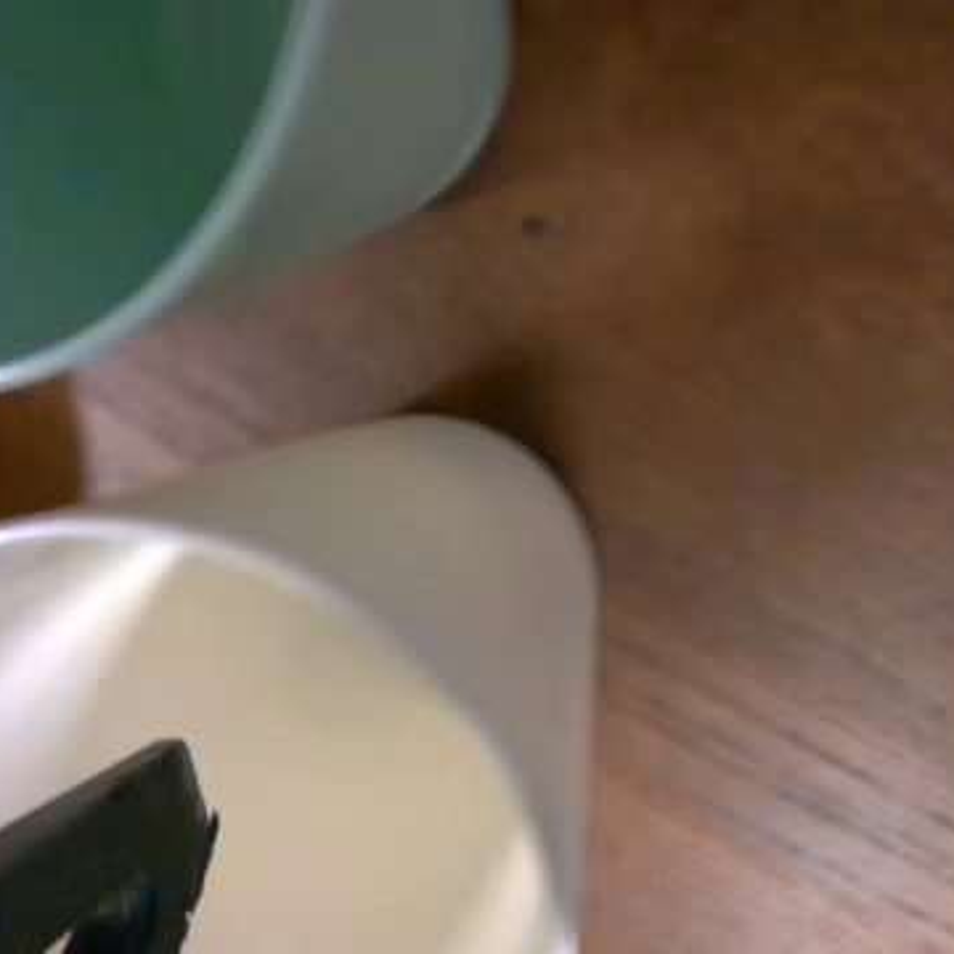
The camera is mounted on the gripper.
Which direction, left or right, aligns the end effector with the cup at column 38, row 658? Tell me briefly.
Left for the cup at column 38, row 658.

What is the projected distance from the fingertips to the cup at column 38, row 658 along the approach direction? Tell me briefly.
1.3 centimeters from the fingertips.

